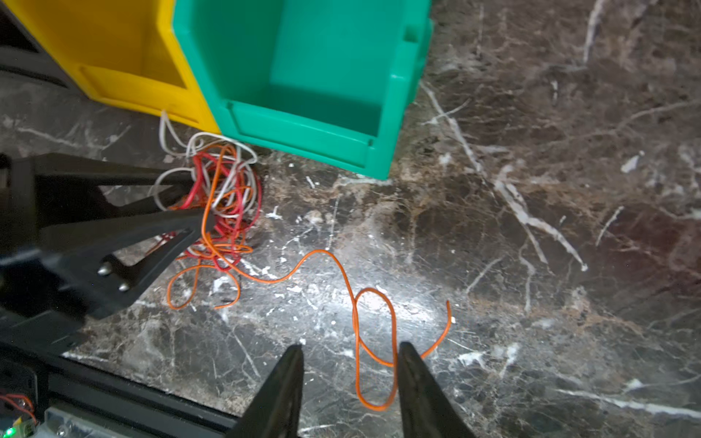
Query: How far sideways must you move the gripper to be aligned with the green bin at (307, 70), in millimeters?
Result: left: 33 millimeters
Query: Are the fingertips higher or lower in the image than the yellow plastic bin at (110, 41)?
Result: lower
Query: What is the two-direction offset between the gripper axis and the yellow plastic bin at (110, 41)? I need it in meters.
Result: left: 0.184 meters and up: 0.116 meters
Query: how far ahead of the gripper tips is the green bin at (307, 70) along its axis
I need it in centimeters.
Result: 15.1 centimeters
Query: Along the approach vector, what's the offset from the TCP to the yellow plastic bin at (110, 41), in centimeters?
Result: 15.9 centimeters
